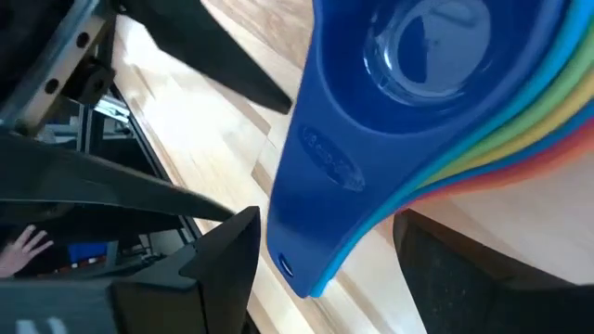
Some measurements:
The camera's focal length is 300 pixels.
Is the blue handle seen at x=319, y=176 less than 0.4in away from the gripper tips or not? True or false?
False
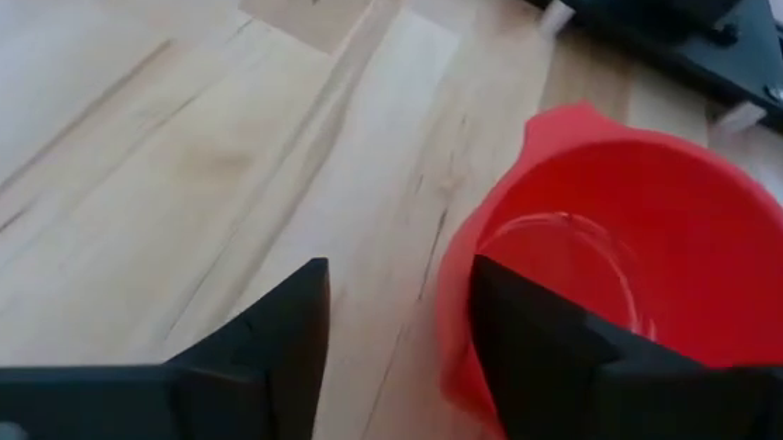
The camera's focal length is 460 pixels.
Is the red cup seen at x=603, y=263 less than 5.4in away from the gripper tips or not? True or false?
True
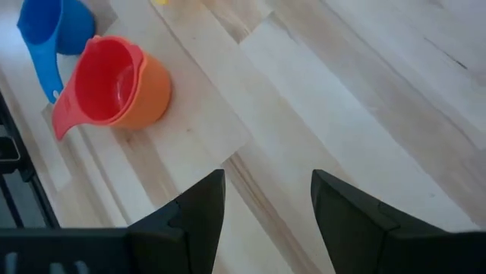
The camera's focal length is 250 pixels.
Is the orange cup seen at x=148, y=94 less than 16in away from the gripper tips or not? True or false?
True
